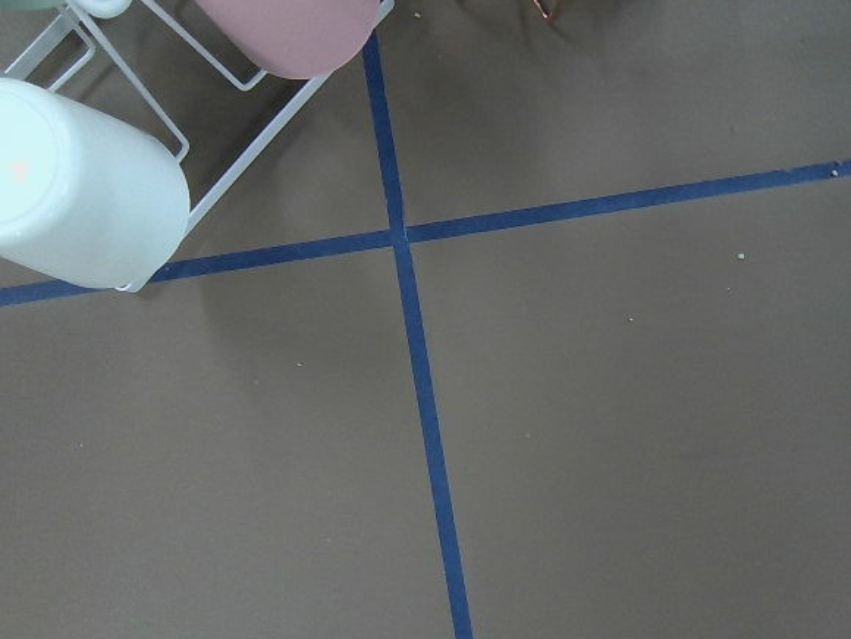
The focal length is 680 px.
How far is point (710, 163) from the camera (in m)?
0.404
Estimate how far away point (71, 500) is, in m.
0.375
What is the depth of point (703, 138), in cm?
40.4
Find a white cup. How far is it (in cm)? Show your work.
Pixel: (93, 193)
Endpoints: (45, 274), (108, 116)
Span in pixels = √((108 - 45)² + (274 - 116)²) = 170 px
Physical span ≈ 6.5 cm
Distance from the camera = focal length × physical span / span in pixels = 680 × 6.5 / 170 = 26.0 cm
